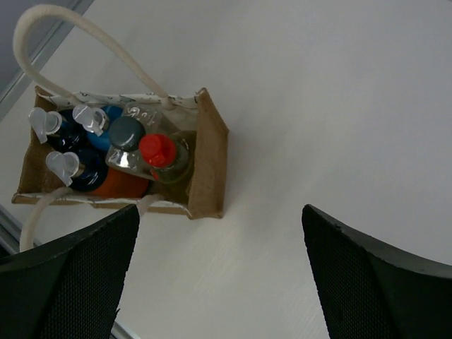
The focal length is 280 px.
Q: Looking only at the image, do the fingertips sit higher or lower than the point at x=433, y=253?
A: higher
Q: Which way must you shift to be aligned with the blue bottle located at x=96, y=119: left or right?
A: left
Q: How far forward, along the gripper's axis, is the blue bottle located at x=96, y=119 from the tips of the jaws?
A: approximately 15.4cm
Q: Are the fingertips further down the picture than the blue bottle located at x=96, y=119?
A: yes
